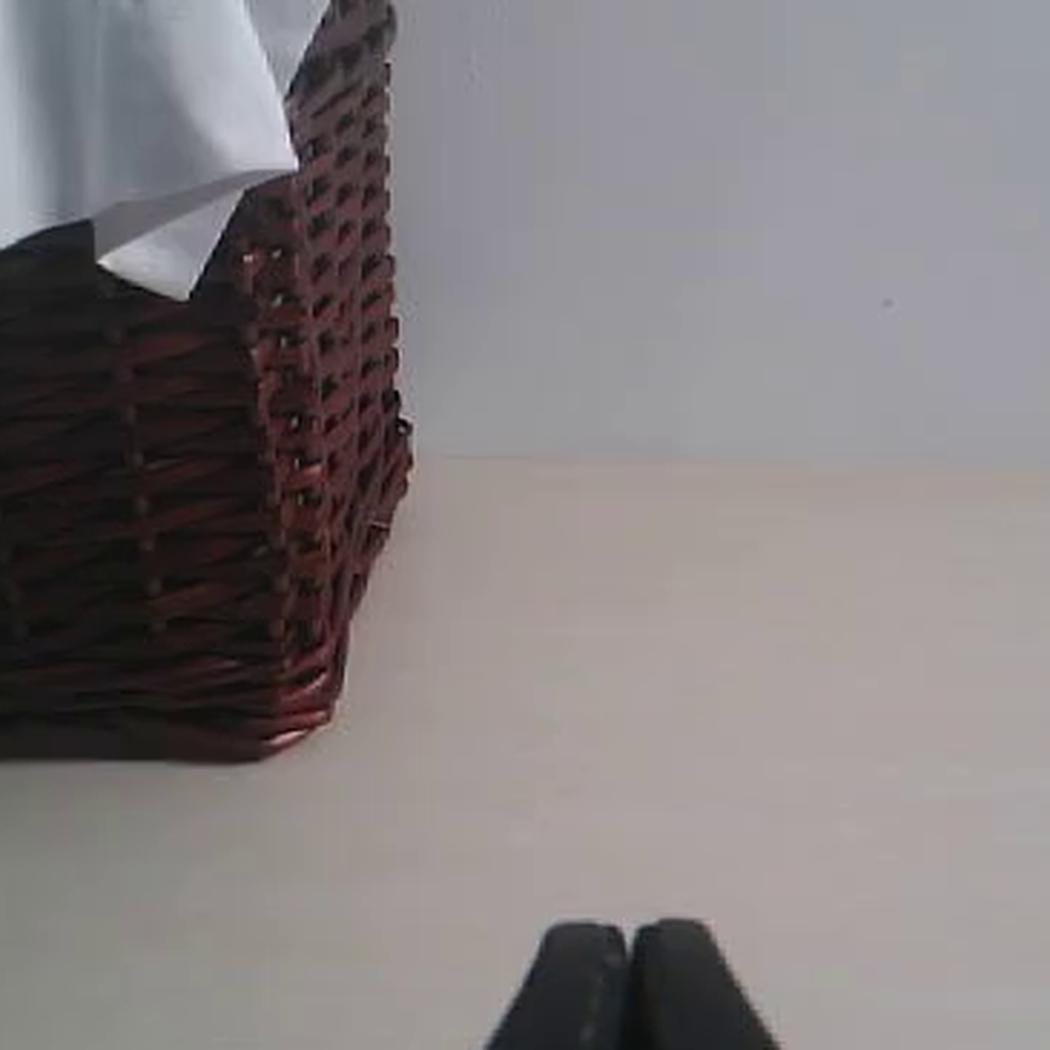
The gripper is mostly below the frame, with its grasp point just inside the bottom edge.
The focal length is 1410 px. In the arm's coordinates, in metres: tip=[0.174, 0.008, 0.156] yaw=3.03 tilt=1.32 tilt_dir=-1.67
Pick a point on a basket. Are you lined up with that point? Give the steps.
Basket: at (41, 509)
Going straight down, the gripper lands: below the picture
Error right in the picture ≈ -0.173 m
Error up in the picture ≈ 0.290 m
Picture right, in the arm's axes = (cos(yaw), sin(yaw)) = (cos(3.03), sin(3.03)) = (-0.994, 0.111)
Picture up, in the arm's axes = (-sin(yaw), cos(yaw)) = (-0.111, -0.994)
Move = error right × picture right + error up × picture up = -0.173 × (-0.994, 0.111) + 0.290 × (-0.111, -0.994) = (0.140, -0.307) m
New position = tip + move = (0.174, 0.008) + (0.140, -0.307) = (0.314, -0.299) m
Length of the move = √(0.140² + (-0.307)²) = 0.337 m
Lined up (within 0.02 m)? 0.337 ≥ 0.02, so no
